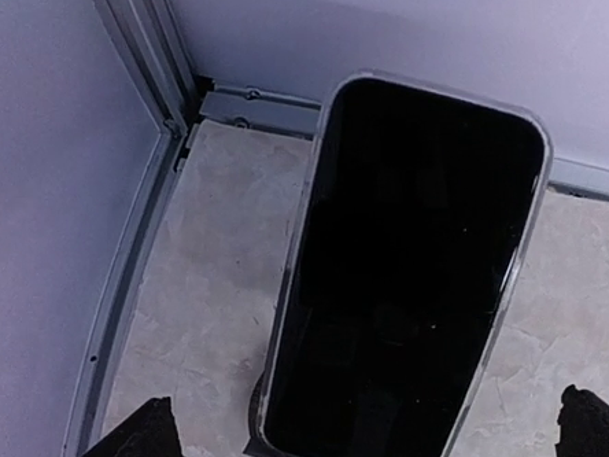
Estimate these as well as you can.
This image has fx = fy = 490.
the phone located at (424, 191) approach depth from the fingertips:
7 centimetres
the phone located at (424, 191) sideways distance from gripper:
right 2 centimetres
